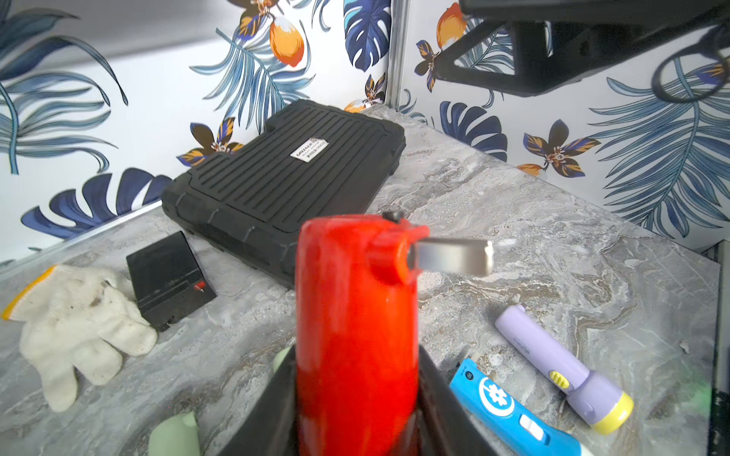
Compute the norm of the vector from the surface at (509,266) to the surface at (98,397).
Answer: Around 526 millimetres.
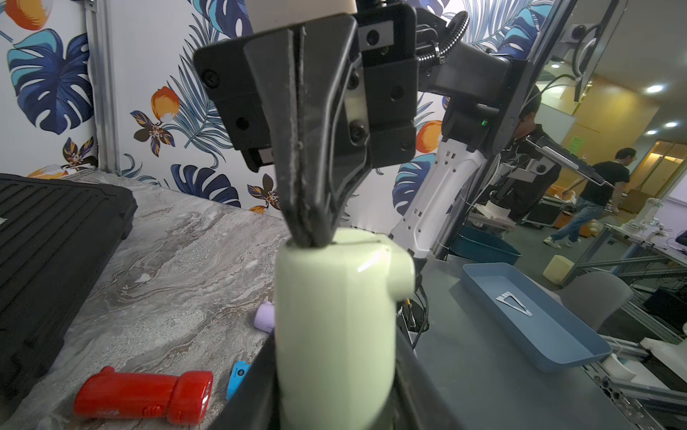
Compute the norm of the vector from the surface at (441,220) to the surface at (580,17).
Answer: Around 543 millimetres.
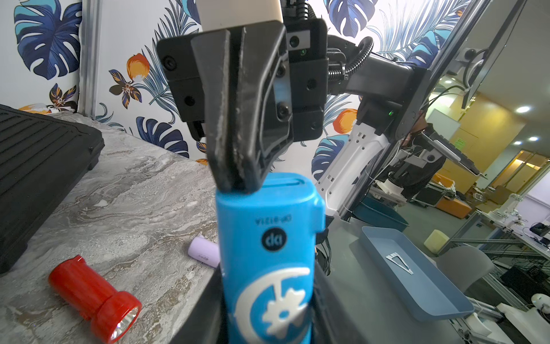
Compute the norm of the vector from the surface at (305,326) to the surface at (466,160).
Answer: Around 729 millimetres.
